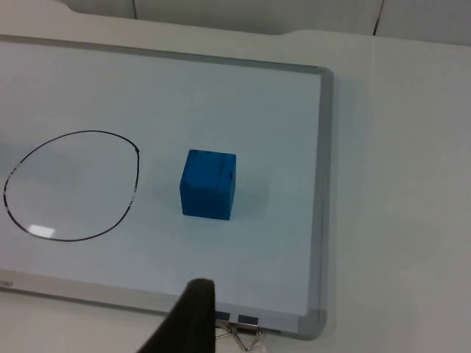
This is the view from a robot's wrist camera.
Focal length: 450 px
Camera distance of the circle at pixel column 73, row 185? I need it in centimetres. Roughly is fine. around 50cm
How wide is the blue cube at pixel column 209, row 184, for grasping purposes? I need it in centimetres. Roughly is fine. around 5cm
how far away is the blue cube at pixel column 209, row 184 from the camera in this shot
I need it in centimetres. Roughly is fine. around 43cm
